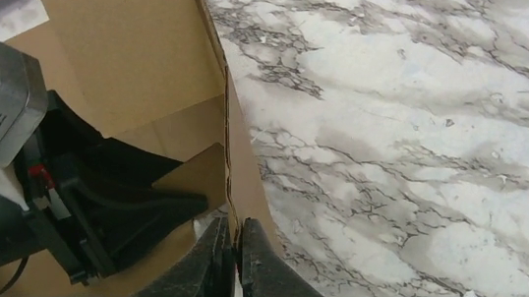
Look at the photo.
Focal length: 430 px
Check whether the cardboard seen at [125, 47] sits less than 6 cm away from the jaw tips.

no

